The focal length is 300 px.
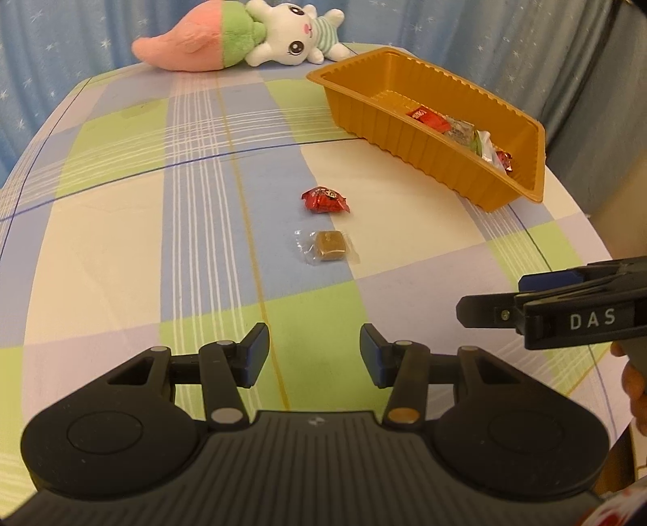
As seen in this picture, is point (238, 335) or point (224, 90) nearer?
point (238, 335)

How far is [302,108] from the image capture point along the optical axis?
36.5 centimetres

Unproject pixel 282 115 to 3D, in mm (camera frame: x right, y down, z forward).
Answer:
(-43, -177, 350)

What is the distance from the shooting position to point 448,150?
0.256 m

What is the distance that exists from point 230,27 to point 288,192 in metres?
0.317

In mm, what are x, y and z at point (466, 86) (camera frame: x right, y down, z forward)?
(217, -246, 347)

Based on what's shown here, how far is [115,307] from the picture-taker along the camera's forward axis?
0.640 feet

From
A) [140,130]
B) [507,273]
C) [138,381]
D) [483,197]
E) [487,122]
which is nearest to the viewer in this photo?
[138,381]

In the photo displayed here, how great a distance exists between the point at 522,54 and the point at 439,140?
3.637 feet

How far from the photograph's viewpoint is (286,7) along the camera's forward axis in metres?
0.377

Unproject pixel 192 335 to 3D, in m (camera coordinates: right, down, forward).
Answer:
(-0.086, 0.055, 0.193)

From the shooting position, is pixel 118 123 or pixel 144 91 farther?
pixel 144 91

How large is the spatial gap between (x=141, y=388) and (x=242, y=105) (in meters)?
0.383

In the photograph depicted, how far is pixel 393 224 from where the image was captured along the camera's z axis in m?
0.266

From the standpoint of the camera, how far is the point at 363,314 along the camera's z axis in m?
0.215

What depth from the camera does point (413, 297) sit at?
0.742 ft

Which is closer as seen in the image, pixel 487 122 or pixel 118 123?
pixel 118 123

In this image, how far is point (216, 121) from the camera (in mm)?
335

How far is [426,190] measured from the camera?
0.297 meters

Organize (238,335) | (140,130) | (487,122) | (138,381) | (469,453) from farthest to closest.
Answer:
(487,122), (140,130), (238,335), (138,381), (469,453)

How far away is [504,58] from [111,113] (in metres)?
1.234

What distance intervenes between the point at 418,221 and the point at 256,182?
0.517 ft

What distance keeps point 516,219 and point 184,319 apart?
34.8 centimetres
